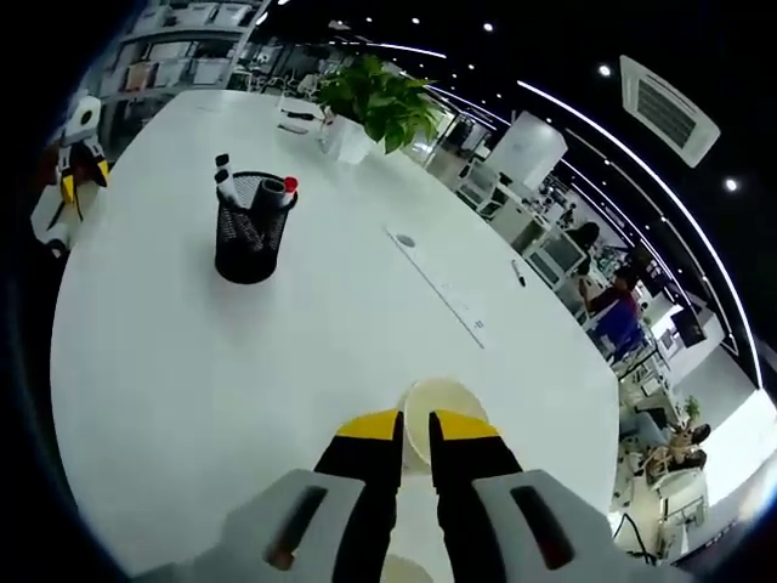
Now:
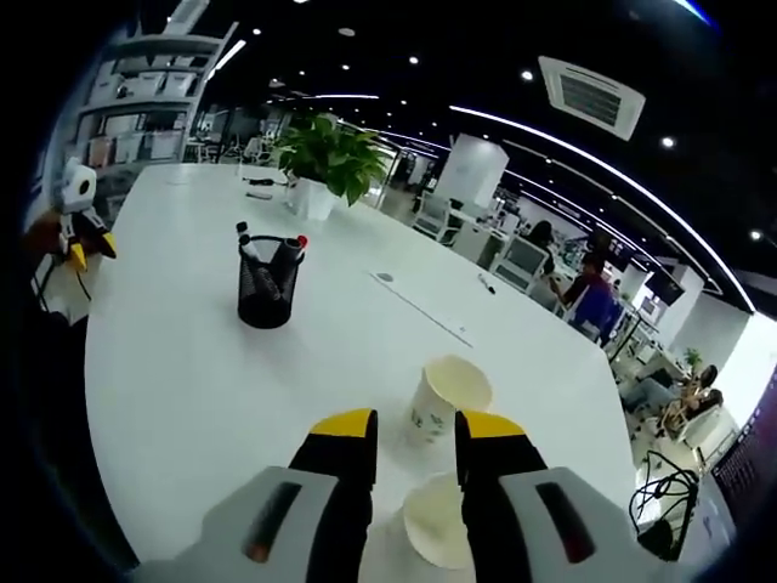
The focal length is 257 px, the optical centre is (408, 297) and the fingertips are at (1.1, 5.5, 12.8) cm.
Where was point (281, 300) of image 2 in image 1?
[264, 251]
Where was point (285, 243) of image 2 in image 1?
[265, 186]
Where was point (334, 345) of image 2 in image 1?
[318, 317]
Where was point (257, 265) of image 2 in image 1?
[233, 209]
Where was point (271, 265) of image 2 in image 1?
[250, 210]
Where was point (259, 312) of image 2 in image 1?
[236, 264]
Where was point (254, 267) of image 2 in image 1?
[230, 211]
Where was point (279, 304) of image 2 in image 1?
[263, 255]
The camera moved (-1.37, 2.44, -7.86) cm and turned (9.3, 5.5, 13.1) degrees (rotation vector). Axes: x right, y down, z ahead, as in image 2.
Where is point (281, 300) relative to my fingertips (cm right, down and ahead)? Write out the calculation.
In image 1: (264, 251)
Lens distortion: too large to triangulate
Depth ≈ 30.3 cm
Right of the camera ≈ -16.4 cm
Down from the camera ≈ 0.4 cm
From the fingertips = (right, down, depth) - fingertips = (-16.4, 0.4, 30.3) - (1.1, 5.5, 12.8) = (-17.5, -5.1, 17.5) cm
Between the fingers? no
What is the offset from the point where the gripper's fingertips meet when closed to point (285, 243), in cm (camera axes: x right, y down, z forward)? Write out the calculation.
In image 1: (265, 186)
Lens distortion: too large to triangulate
Depth ≈ 24.6 cm
Right of the camera ≈ -13.0 cm
Down from the camera ≈ -5.7 cm
From the fingertips = (right, down, depth) - fingertips = (-13.0, -5.7, 24.6) - (1.1, 5.5, 12.8) = (-14.1, -11.2, 11.8) cm
Between the fingers? no
